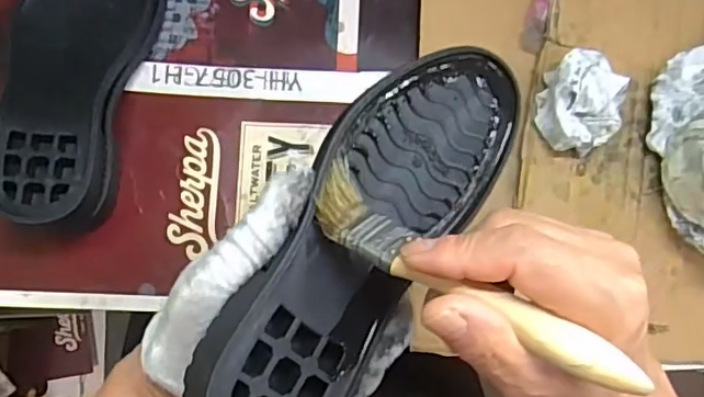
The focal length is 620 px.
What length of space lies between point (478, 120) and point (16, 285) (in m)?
0.32

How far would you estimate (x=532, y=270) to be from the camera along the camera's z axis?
0.667 feet

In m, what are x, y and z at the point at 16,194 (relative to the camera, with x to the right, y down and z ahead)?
(-0.194, -0.001, 0.373)

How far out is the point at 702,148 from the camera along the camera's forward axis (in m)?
0.38

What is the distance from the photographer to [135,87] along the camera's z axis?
1.432ft

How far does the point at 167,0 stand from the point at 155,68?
0.163 feet

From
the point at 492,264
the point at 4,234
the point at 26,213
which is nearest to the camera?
the point at 492,264

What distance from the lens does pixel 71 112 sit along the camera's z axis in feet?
1.28

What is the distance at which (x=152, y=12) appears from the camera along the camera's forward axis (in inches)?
17.00

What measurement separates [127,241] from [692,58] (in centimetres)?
41.2

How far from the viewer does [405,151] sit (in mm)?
288

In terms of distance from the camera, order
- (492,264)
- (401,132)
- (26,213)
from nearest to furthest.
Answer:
(492,264)
(401,132)
(26,213)

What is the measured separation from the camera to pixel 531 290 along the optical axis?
0.21m

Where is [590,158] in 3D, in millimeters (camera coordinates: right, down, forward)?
(167, -28, 423)

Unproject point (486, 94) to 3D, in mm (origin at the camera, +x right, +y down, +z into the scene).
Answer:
(68, -51, 308)

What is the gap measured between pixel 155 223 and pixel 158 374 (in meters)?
0.17

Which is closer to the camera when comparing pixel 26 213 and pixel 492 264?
pixel 492 264

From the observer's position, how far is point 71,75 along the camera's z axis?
1.315ft

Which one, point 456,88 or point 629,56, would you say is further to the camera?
point 629,56

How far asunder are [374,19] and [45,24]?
8.44 inches

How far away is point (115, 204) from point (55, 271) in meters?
0.06

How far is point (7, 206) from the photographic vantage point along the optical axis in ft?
1.19

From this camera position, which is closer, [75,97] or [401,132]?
[401,132]
